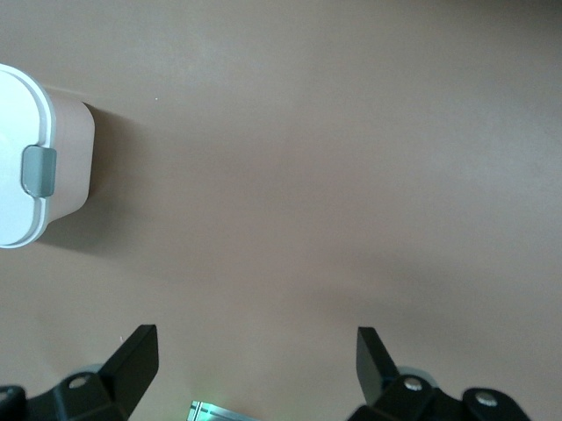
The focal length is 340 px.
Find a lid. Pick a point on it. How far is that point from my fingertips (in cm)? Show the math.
Where the fingertips would meet: pixel (260, 335), depth ≈ 16.4 cm
Lid: pixel (28, 155), depth ≈ 42.2 cm
Forward = object depth − fingertip depth = 42.2 − 16.4 = 25.8 cm
Right of the fingertips ≈ -30.9 cm
Down from the fingertips ≈ -13.0 cm
Straight-line distance = √(forward² + right² + down²) = √(25.8² + (-30.9)² + (-13.0)²) = 42.3 cm
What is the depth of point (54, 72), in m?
0.555
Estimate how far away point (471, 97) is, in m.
0.523
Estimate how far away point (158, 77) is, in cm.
54.7
